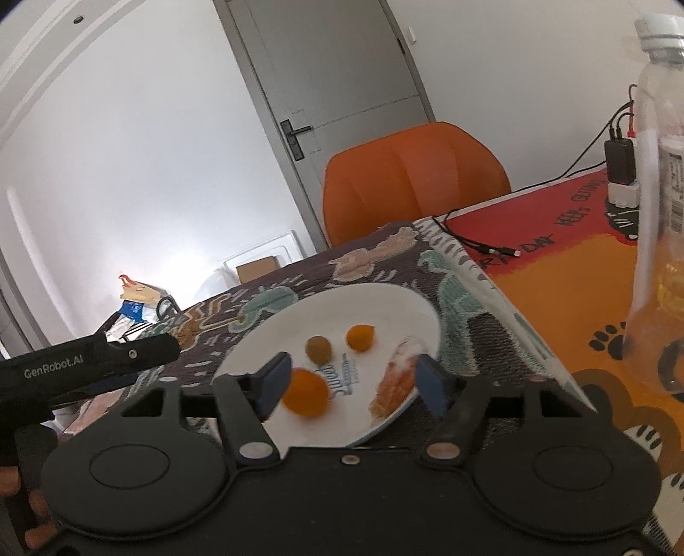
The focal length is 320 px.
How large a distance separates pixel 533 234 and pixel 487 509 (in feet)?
1.375

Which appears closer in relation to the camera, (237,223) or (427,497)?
(427,497)

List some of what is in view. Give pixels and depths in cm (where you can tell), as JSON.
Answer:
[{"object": "small brownish-green round fruit", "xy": [319, 349], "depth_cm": 28.6}, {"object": "round white ceramic plate", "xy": [398, 300], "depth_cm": 29.1}, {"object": "small orange kumquat-like fruit", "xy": [360, 337], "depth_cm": 28.3}, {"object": "round orange mandarin", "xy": [306, 391], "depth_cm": 22.4}, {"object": "tall clear plastic bottle", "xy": [658, 205]}]

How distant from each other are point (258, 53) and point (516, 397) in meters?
1.876

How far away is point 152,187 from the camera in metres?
1.590

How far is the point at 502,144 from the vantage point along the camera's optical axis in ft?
3.434

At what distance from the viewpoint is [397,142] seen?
0.797 meters

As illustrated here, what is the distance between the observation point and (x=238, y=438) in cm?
5.9

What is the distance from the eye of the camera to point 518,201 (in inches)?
19.21

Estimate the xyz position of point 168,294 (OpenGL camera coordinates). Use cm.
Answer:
(-119.9, -7.8, -185.0)

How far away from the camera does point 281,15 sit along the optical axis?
1257 mm

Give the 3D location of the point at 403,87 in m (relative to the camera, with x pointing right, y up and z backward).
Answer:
(0.286, 1.063, -1.492)

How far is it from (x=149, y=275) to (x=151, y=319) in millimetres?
340

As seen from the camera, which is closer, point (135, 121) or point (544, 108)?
point (544, 108)

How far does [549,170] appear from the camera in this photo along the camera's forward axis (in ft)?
2.724

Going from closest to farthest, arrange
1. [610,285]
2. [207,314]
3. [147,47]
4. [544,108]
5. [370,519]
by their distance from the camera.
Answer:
[370,519]
[610,285]
[207,314]
[544,108]
[147,47]

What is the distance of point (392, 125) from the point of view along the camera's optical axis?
1578mm

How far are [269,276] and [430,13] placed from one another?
1.291 metres
